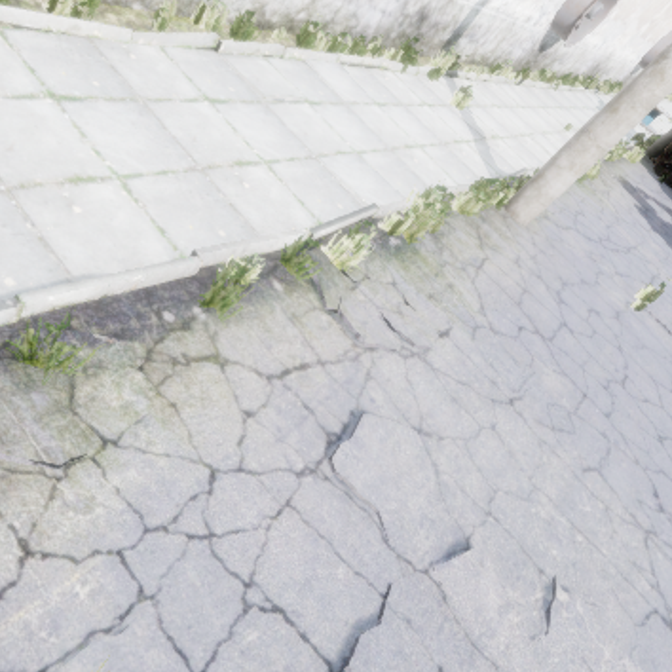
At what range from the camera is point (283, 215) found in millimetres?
5938

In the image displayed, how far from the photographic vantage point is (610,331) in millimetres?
9196

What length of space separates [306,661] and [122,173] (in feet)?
12.5

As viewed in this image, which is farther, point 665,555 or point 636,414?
point 636,414

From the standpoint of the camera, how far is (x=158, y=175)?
511 cm

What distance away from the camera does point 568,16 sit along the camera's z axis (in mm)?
17627

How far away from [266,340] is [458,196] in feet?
16.0

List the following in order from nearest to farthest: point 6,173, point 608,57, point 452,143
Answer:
point 6,173 → point 452,143 → point 608,57

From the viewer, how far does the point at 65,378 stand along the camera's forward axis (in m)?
3.36

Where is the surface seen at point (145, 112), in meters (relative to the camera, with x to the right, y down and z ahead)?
(-1.87, -2.18, 5.61)

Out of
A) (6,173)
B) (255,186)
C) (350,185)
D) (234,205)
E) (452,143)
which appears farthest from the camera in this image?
(452,143)

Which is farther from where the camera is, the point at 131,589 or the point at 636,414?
the point at 636,414

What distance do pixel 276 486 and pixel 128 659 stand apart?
1371mm

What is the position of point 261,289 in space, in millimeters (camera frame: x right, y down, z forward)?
(-649, -398, 4984)

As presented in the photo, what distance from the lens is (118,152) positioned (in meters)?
4.97

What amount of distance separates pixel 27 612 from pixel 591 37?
2535 cm

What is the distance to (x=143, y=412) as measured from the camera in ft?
11.5

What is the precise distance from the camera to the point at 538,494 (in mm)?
5524

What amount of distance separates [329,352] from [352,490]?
124 cm

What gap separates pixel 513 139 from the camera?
13.5m

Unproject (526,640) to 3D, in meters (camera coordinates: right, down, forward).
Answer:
(1.20, 1.96, 4.24)

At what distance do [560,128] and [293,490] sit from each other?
16507 mm

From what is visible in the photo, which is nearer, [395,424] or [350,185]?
[395,424]
